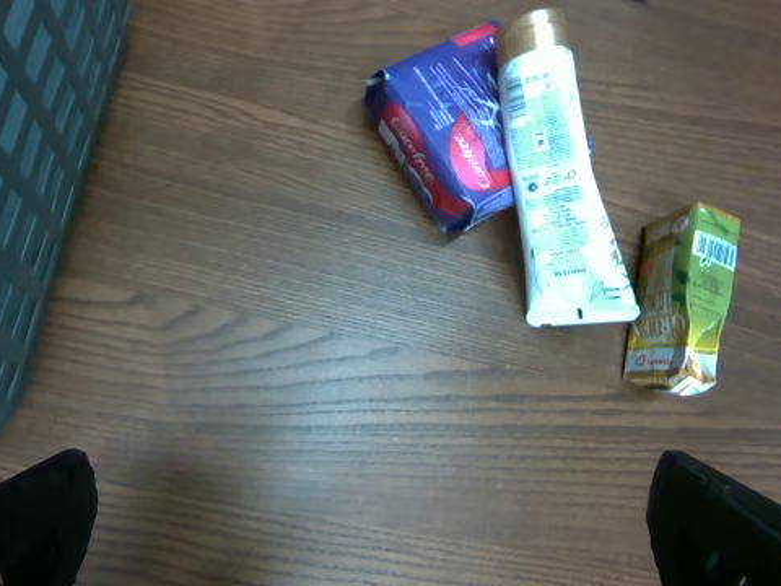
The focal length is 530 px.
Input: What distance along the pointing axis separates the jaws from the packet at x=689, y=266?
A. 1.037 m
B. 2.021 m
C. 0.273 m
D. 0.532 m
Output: C
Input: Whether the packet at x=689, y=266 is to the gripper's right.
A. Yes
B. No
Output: A
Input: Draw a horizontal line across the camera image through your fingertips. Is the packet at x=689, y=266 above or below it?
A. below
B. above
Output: B
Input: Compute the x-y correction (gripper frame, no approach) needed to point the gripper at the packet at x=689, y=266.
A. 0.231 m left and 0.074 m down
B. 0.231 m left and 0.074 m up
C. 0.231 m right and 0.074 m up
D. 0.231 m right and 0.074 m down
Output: D
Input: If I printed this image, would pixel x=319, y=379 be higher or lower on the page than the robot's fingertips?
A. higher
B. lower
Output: A
